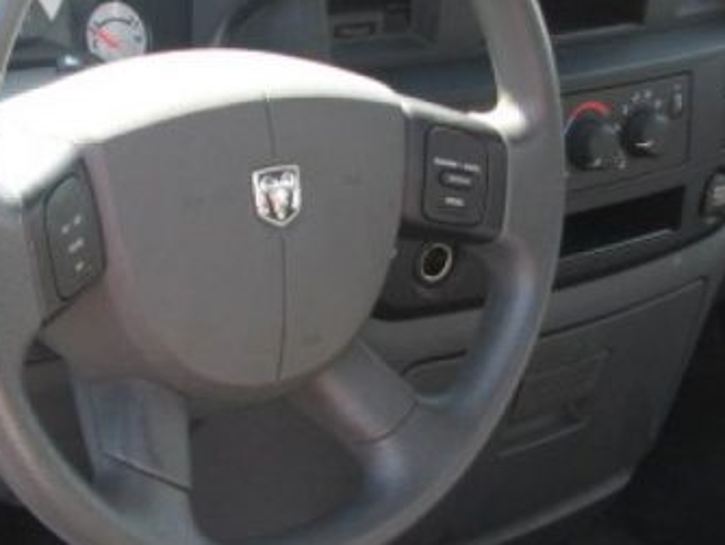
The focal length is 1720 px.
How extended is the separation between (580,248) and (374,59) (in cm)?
37

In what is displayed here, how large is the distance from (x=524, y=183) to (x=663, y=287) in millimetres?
752

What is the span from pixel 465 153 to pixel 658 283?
81 cm

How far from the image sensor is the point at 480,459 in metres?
2.21

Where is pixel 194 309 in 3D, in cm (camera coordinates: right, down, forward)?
(-13, 3, 132)

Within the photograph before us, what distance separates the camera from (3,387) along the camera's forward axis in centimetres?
120

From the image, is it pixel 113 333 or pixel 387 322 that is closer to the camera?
pixel 113 333

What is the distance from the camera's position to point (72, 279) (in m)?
1.27

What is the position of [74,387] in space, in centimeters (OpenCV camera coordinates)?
(-23, 9, 139)

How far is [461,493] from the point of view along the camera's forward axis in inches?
87.9

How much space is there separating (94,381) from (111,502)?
104 millimetres

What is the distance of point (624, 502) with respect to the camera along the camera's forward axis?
2.78m

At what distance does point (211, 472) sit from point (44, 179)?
79cm

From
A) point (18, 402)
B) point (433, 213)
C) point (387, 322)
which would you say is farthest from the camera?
point (387, 322)

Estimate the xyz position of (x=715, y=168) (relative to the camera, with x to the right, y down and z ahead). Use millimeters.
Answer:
(449, -134, 2229)

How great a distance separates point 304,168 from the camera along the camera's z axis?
135 centimetres

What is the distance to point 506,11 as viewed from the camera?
1.52 meters

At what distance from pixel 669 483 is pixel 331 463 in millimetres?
933

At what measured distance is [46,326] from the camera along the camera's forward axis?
1.29 metres

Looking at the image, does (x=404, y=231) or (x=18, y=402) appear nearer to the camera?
(x=18, y=402)

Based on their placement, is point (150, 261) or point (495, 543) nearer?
point (150, 261)

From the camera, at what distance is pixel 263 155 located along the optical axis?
1324mm

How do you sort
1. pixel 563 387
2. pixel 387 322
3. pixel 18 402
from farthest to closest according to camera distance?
1. pixel 563 387
2. pixel 387 322
3. pixel 18 402
